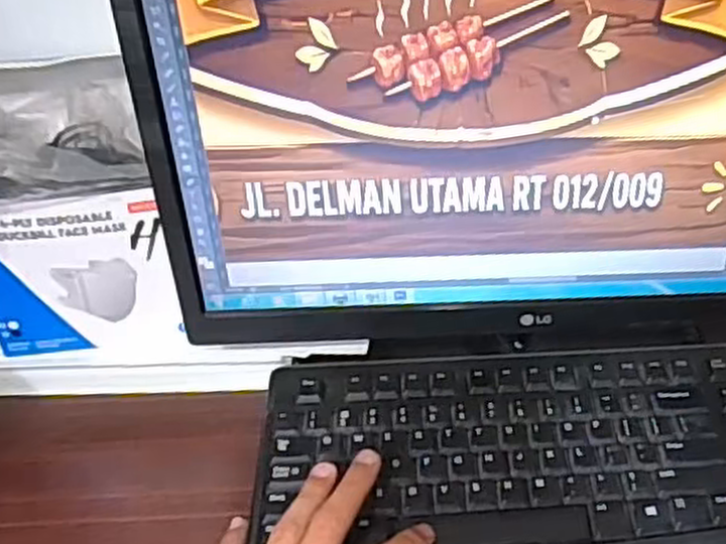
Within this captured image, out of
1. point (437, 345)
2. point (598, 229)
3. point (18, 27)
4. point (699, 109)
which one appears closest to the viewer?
point (699, 109)

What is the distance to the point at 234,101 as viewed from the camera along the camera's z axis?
420 mm

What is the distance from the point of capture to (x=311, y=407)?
0.52 metres

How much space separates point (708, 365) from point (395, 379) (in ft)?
0.71

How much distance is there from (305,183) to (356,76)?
0.07 metres

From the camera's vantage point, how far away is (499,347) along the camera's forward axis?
0.57 meters

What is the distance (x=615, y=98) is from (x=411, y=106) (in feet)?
0.37

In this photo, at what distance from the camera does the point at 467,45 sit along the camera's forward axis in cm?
39.1

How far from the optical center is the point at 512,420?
19.32 inches

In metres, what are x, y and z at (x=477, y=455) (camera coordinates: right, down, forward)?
(0.072, 0.114, 0.475)

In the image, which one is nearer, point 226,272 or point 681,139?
point 681,139

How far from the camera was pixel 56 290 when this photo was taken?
0.52 meters

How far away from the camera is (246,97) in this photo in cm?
41.7

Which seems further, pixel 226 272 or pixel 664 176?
pixel 226 272

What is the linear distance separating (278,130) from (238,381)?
19.8 cm

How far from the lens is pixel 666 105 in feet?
1.33

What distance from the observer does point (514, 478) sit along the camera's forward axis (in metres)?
0.46

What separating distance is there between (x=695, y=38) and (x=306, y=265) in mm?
259

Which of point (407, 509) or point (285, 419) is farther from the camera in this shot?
point (285, 419)

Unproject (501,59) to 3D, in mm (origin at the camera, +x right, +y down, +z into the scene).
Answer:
(73, -112, 394)

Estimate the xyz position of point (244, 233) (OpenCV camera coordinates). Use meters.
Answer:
(-0.068, -0.023, 0.464)

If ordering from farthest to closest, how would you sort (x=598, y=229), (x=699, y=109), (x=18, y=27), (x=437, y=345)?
(x=437, y=345) → (x=18, y=27) → (x=598, y=229) → (x=699, y=109)

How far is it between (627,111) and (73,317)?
0.38 metres
